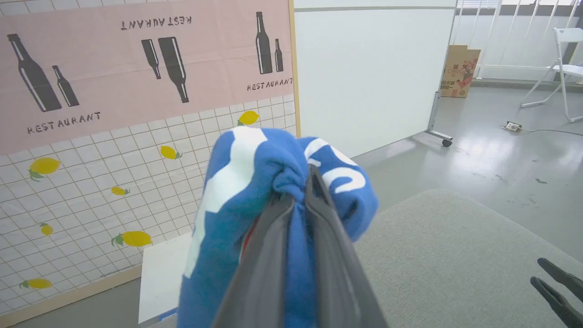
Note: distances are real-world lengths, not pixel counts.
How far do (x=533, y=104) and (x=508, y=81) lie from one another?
748 mm

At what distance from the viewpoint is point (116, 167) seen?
2.113 feet

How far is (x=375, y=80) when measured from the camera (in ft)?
3.98

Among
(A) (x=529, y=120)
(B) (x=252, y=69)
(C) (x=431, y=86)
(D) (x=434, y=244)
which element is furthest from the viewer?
(A) (x=529, y=120)

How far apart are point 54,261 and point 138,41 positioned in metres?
0.75

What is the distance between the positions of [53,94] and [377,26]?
4.060ft

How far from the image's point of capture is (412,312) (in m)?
0.39

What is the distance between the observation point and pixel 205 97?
2.231 feet

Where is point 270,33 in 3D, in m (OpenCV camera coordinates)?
(-0.067, -0.382, 0.693)

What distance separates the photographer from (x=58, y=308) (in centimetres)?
74.0

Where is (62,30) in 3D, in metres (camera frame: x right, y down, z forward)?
(-0.517, -0.279, 0.465)

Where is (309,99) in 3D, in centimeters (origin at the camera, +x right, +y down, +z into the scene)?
(8.9, -26.7, 106.6)

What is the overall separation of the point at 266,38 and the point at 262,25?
38 mm

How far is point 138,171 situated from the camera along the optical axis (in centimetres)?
67.6

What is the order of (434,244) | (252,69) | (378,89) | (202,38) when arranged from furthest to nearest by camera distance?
1. (378,89)
2. (252,69)
3. (202,38)
4. (434,244)

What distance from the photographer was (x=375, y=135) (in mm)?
1406

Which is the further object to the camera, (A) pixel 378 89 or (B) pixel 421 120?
(B) pixel 421 120

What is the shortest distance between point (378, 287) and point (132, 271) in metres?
0.89

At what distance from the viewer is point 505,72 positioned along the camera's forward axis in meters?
2.67

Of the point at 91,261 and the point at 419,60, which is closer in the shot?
the point at 91,261

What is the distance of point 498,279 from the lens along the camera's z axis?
0.43 meters

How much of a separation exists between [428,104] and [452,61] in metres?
1.37

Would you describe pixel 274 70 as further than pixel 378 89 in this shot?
No
